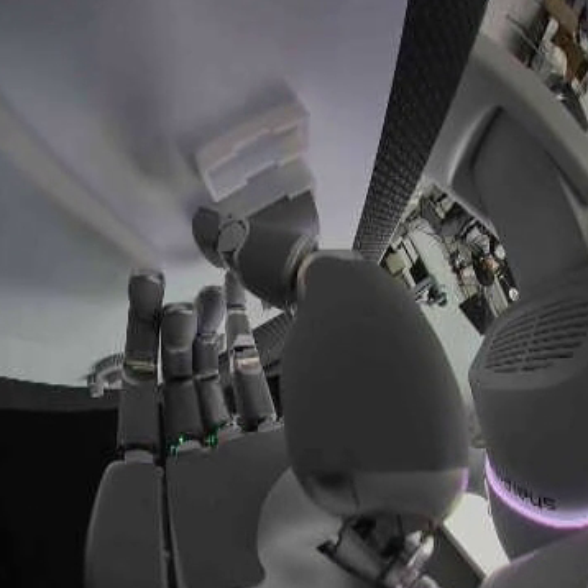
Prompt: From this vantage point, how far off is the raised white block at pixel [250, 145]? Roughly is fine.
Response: Around 0.10 m.

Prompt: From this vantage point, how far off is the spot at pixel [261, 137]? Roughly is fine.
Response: Around 0.10 m.

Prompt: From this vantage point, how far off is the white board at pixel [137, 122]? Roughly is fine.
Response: Around 0.06 m.

